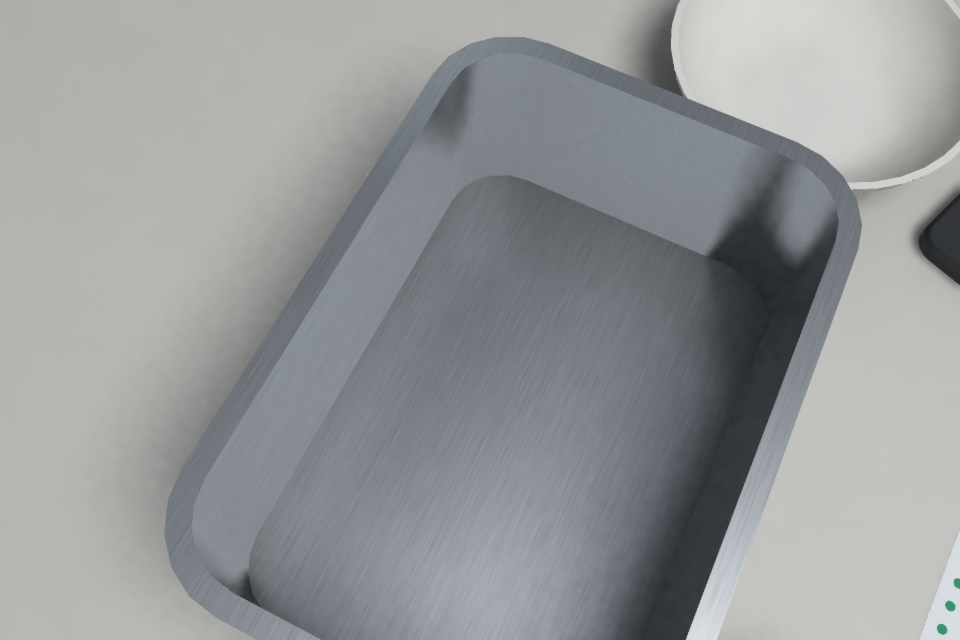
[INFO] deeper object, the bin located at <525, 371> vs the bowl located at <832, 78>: bowl
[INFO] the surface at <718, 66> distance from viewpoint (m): 0.410
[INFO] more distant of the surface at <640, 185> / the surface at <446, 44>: surface at <446, 44>
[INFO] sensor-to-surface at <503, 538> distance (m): 0.328
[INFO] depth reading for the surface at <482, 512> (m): 0.331
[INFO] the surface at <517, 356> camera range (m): 0.356
